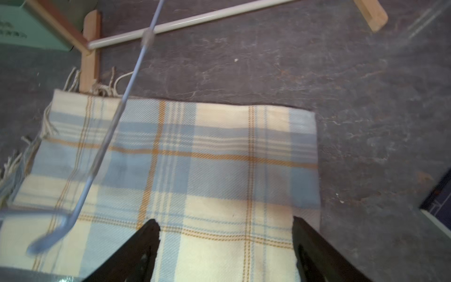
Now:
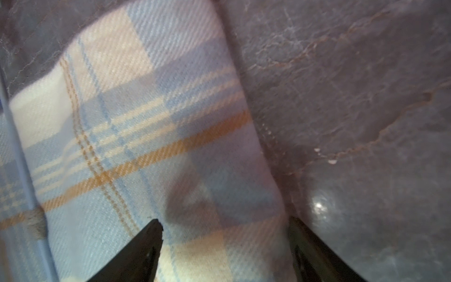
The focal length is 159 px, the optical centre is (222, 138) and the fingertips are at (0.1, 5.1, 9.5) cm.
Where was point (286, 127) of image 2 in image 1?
[327, 179]
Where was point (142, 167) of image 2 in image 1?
[269, 163]
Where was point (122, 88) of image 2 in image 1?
[276, 131]
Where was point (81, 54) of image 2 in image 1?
[264, 111]
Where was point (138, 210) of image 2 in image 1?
[258, 180]
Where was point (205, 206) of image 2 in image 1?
[286, 193]
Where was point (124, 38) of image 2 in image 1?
[283, 116]
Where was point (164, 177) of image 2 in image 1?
[275, 172]
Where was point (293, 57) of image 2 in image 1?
[337, 155]
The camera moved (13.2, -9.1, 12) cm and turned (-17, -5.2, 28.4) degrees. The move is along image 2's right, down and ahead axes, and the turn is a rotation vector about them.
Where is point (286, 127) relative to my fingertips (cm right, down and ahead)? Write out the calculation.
In image 1: (327, 179)
Lens distortion: small
Corrected for the turn = (327, 179) rotated by (17, 5.2, -28.4) degrees = (346, 71)
Disparity in x = 346 - 286 = 60 px
Pixels from centre = 346 - 222 = 124 px
Depth = (focal length * move right - pixels from centre * move ahead) / disparity = (159 * 13.2 - 124 * 12) / 60 = (2098.8 - 1488) / 60 = 610.8 / 60 = 10.2 cm
Right of the camera = (x - centre x) * depth / focal length = (286 - 222) * 10.2 / 159 = 4.1 cm
Down from the camera = (y - centre y) * depth / focal length = (127 - 138) * 10.2 / 159 = -0.7 cm
From the fingertips = (right, down, depth) - fingertips = (4.1, -0.7, 10.2) - (0.1, 5.1, 9.5) = (4.0, -5.8, 0.7) cm
Is that point where the fingertips would close? no
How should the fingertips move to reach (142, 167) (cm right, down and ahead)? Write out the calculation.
In image 1: (269, 163)
Lens distortion: small
Corrected for the turn = (269, 163) rotated by (17, 5.2, -28.4) degrees = (281, 87)
Disparity in x = 281 - 142 = 139 px
Pixels from centre = 281 - 222 = 59 px
Depth = (focal length * move right - pixels from centre * move ahead) / disparity = (159 * 13.2 - 59 * 12) / 139 = (2098.8 - 708) / 139 = 1390.8 / 139 = 10.0 cm
Right of the camera = (x - centre x) * depth / focal length = (142 - 222) * 10.0 / 159 = -5.0 cm
Down from the camera = (y - centre y) * depth / focal length = (167 - 138) * 10.0 / 159 = 1.8 cm
From the fingertips = (right, down, depth) - fingertips = (-5.0, 1.8, 10.0) - (0.1, 5.1, 9.5) = (-5.1, -3.3, 0.5) cm
Is that point where the fingertips would close? no
